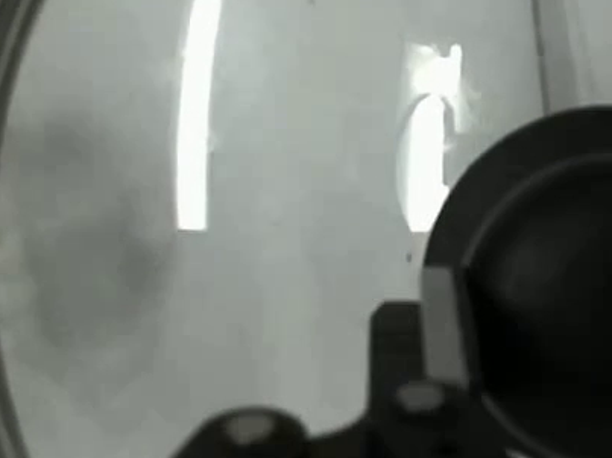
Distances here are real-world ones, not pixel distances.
1. Between point x=333, y=357 and point x=609, y=64, what's the distance? Roughly is fine.
The estimated distance from point x=609, y=64 to point x=333, y=357 is 77 mm.
2. Could you check if point x=246, y=185 is closer to the camera than 100 mm? True or false?
False.
3. Given point x=333, y=357 and point x=454, y=264, return the one closer to the camera.
Of point x=333, y=357 and point x=454, y=264, nearest the camera position is point x=454, y=264.
